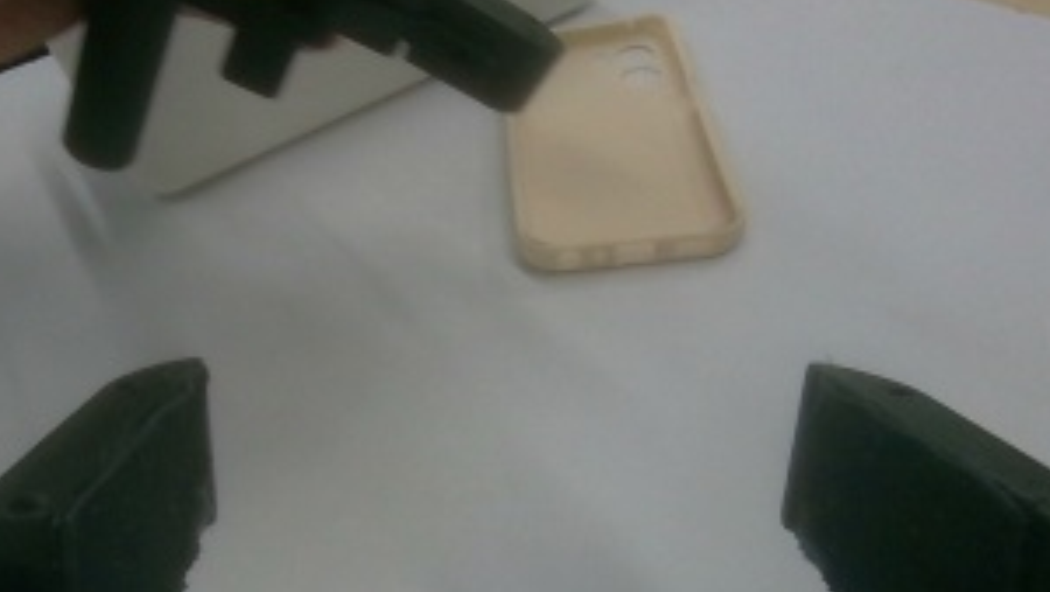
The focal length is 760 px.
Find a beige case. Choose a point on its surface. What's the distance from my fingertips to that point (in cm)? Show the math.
Where the fingertips would meet: at (489, 394), depth ≈ 11.2 cm
Beige case: at (624, 190), depth ≈ 30.0 cm
Ahead = object depth − fingertip depth = 30.0 − 11.2 = 18.8 cm
Right of the fingertips ≈ 6.8 cm
Down from the fingertips ≈ -6.9 cm
Straight-line distance = √(ahead² + right² + down²) = √(18.8² + 6.8² + (-6.9)²) = 21.1 cm
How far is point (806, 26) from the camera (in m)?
0.360
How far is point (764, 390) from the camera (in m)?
0.228
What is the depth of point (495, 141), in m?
0.337
